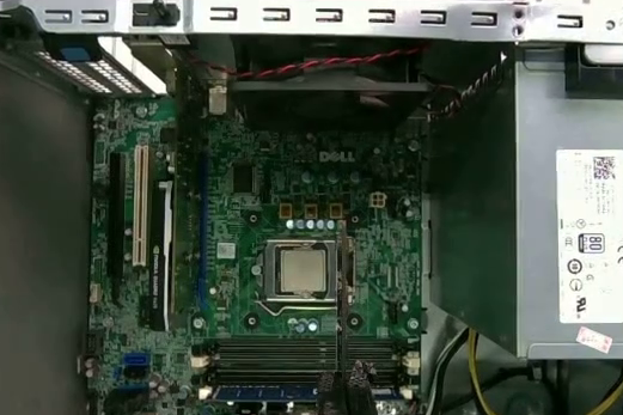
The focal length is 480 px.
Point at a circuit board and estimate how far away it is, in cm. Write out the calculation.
Location: (232, 232)
Endpoints: (91, 262), (420, 274)
Apparent span = √((420 − 91)² + (274 − 262)²) = 329 px
True span ≈ 24.2 cm
Distance from the camera = focal length × true span / apparent span = 480 × 24.2 / 329 = 35.3 cm
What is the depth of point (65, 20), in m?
0.195
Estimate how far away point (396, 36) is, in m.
0.199
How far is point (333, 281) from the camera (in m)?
0.343
